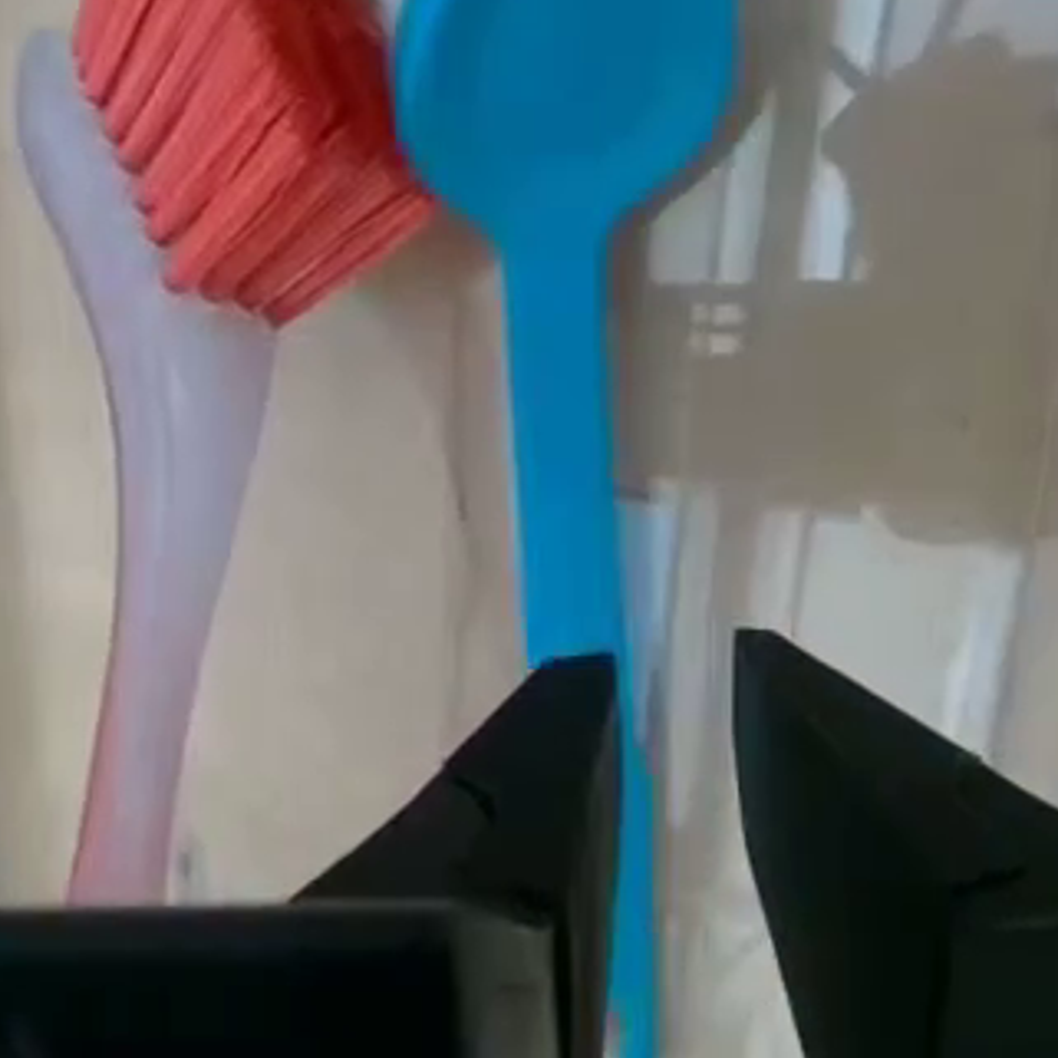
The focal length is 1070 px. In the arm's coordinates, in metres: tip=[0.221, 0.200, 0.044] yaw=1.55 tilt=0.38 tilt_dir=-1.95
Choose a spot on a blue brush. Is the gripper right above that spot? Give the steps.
Blue brush: at (561, 176)
Where the gripper would land: (750, 547)
Offset right in the picture: about -0.021 m
Offset up in the picture: about 0.051 m
Picture right, in the arm's axes = (cos(yaw), sin(yaw)) = (cos(1.55), sin(1.55)) = (0.021, 1.000)
Picture up, in the arm's axes = (-sin(yaw), cos(yaw)) = (-1.000, 0.021)
Move = offset right * picture right + offset up * picture up = -0.021 * (0.021, 1.000) + 0.051 * (-1.000, 0.021) = (-0.051, -0.020) m
Goal = tip + move = (0.221, 0.200) + (-0.051, -0.020) = (0.170, 0.180) m
Distance to move = sqrt((-0.051)^2 + (-0.020)^2) = 0.055 m
Lined up (within 0.02 m)? 0.055 >= 0.02, so no
